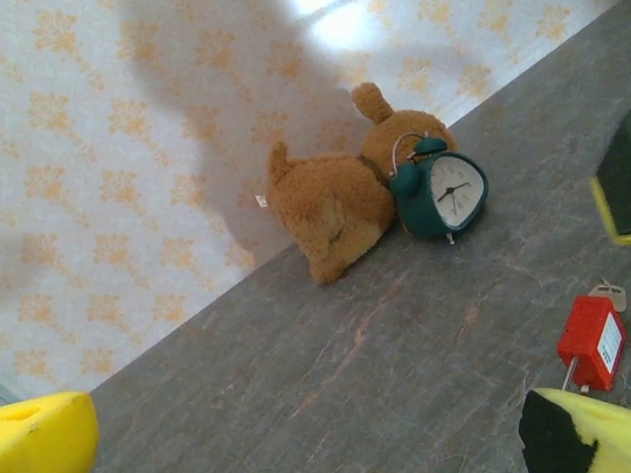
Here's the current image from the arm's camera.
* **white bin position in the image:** Not in this picture.
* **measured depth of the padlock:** 27.9 cm.
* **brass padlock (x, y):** Not found.
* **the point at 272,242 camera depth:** 70.2 cm.
